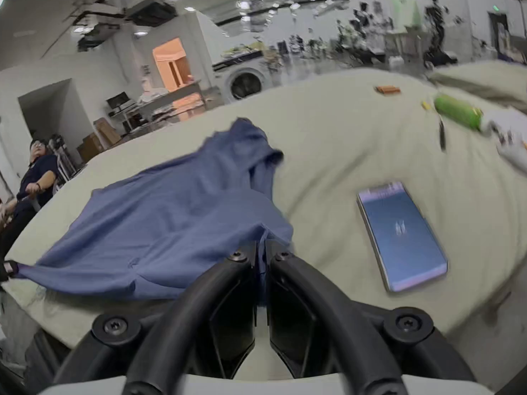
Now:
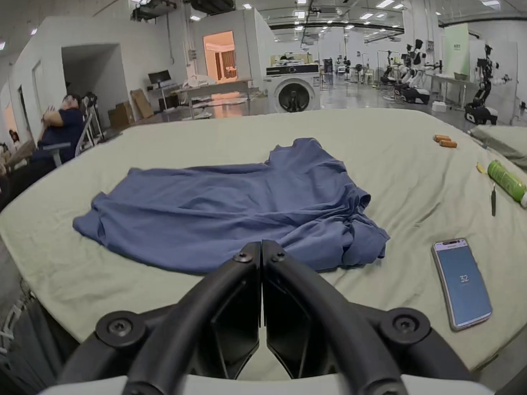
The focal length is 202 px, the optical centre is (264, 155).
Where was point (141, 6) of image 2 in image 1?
[85, 35]
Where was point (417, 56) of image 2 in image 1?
[365, 19]
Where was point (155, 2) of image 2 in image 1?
[98, 28]
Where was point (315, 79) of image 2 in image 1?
[263, 64]
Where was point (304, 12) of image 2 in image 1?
[247, 2]
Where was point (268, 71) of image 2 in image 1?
[215, 67]
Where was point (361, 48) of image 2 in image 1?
[311, 24]
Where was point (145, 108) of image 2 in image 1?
[112, 135]
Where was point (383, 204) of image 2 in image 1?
[306, 161]
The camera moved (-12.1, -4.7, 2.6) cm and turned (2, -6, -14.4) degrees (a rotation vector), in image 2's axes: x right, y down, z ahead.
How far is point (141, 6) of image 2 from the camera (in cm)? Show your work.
Same point in image 1: (85, 35)
Lens distortion: too large to triangulate
Depth by eye ≈ 433.4 cm
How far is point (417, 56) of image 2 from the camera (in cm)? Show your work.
Same point in image 1: (365, 19)
Lens distortion: too large to triangulate
Depth by eye ≈ 343.9 cm
